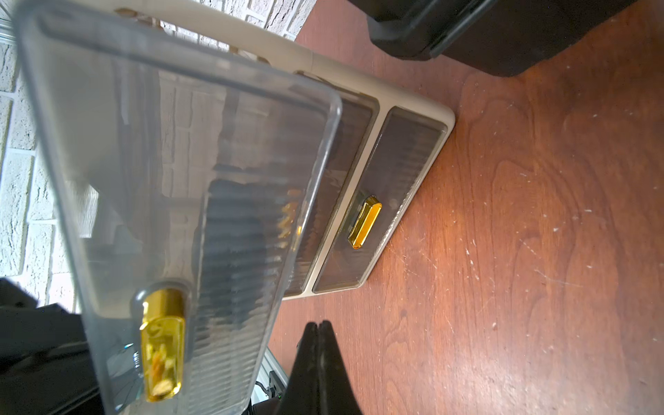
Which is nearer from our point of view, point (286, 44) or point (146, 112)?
point (146, 112)

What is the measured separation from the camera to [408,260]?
232 mm

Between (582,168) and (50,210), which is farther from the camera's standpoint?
(50,210)

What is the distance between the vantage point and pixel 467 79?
7.38 inches

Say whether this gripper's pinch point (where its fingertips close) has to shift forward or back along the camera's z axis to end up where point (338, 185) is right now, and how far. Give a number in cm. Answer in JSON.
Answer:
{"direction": "forward", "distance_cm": 8.2}

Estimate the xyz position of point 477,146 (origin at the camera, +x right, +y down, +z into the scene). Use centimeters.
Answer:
(12.0, -4.2, 18.0)

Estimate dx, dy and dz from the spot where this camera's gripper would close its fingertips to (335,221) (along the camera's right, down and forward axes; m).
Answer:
(0.011, -0.037, 0.102)

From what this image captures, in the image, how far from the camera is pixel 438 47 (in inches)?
4.14

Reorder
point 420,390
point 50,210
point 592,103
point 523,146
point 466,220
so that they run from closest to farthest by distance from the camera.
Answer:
1. point 592,103
2. point 523,146
3. point 466,220
4. point 420,390
5. point 50,210

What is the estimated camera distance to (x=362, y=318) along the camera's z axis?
28.9cm

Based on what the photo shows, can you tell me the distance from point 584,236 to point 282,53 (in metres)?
0.186

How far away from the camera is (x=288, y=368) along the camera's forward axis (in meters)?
0.480

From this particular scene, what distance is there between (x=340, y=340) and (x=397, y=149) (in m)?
0.265

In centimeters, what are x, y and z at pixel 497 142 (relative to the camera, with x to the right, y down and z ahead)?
(12.7, -4.1, 16.8)

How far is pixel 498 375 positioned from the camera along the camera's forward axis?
0.163 meters

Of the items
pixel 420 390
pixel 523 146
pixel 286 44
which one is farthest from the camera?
pixel 420 390

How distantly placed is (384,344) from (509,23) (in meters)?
0.269

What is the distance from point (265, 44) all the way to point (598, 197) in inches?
7.41

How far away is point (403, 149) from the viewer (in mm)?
181

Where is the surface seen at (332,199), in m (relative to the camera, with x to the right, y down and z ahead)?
(0.008, -0.004, 0.183)

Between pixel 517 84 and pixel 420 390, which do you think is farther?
pixel 420 390

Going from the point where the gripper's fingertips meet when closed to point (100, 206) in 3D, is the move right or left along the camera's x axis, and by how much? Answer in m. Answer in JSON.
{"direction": "left", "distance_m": 0.067}

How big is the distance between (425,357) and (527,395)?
0.076m

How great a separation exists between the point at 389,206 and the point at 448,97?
0.101 m

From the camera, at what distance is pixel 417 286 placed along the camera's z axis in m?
0.222

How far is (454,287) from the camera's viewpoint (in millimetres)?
192

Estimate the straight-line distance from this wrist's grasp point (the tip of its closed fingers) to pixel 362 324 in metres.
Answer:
0.217
